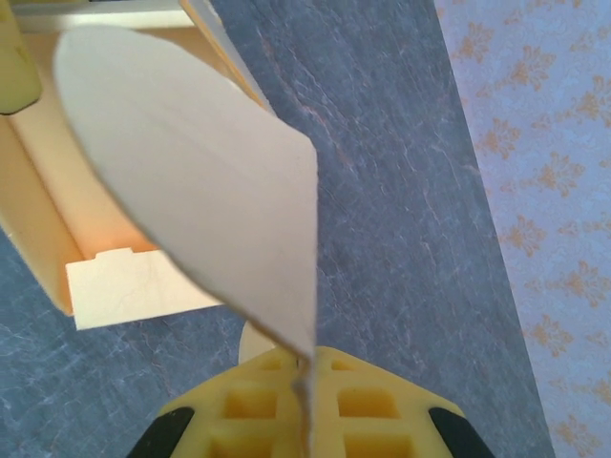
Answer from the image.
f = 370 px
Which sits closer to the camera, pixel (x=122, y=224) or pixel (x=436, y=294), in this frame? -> Pixel (x=122, y=224) is nearer the lens.
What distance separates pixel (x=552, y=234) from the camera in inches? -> Around 19.4 inches.
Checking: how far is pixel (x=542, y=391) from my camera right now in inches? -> Pixel (x=542, y=391) sits about 21.3 inches away.
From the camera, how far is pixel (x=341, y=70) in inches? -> The depth is 17.3 inches.
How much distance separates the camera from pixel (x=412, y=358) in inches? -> It's about 16.9 inches away.
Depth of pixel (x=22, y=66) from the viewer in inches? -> Pixel (x=22, y=66) sits about 4.4 inches away.
